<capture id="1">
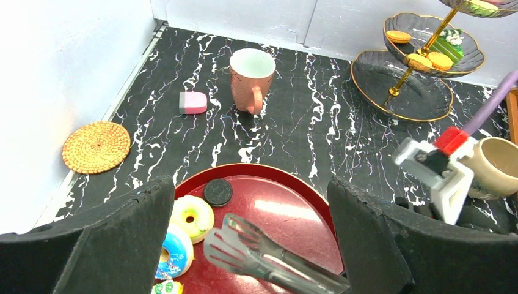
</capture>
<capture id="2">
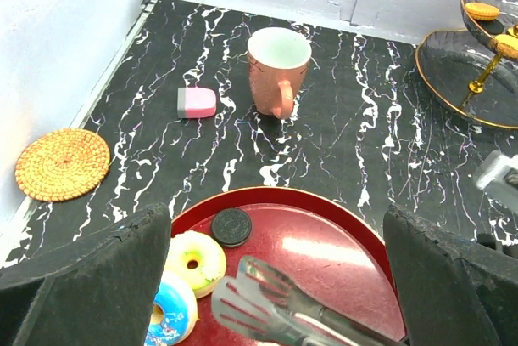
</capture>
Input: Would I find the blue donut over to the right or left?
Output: left
